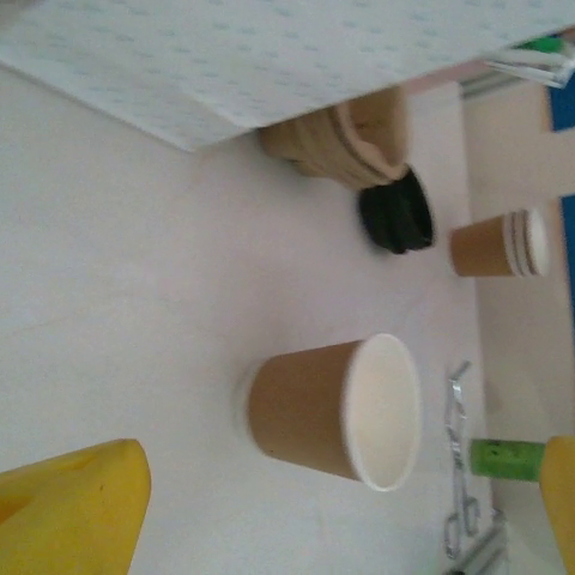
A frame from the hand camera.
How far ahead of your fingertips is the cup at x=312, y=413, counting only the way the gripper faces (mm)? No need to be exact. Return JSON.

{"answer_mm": 123}

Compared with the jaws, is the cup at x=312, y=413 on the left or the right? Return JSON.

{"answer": "left"}

